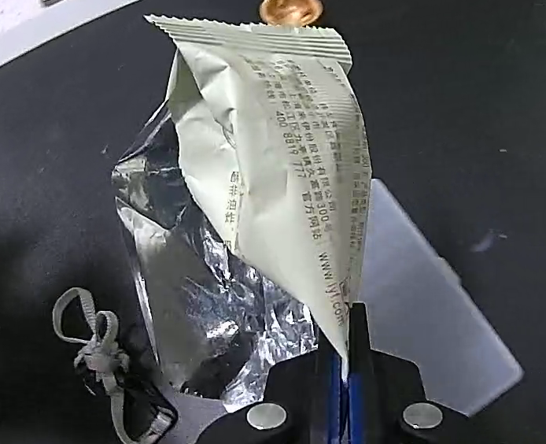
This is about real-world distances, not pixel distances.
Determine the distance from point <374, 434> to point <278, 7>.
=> ~9.8 in
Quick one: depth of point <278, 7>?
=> ~10.5 in
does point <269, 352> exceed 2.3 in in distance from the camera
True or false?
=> true
